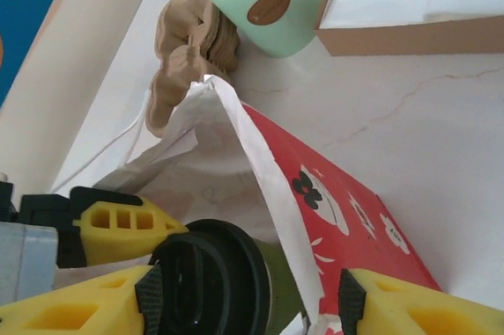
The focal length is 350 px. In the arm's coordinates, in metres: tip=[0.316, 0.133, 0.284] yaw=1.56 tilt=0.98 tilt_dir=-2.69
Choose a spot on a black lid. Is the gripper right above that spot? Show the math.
Black lid: pixel (208, 300)
Going straight down, the gripper lands at: (293, 285)
Offset right in the picture ≈ -0.067 m
Offset up in the picture ≈ -0.007 m
Picture right, in the arm's axes = (cos(yaw), sin(yaw)) = (cos(1.56), sin(1.56)) = (0.011, 1.000)
Picture up, in the arm's axes = (-sin(yaw), cos(yaw)) = (-1.000, 0.011)
Move = offset right · picture right + offset up · picture up = -0.067 · (0.011, 1.000) + (-0.007) · (-1.000, 0.011) = (0.006, -0.067) m
Target = tip + move = (0.316, 0.133) + (0.006, -0.067) = (0.322, 0.066) m
Distance to move = √(0.006² + (-0.067)²) = 0.067 m
Lined up (within 0.02 m)? 0.067 ≥ 0.02, so no
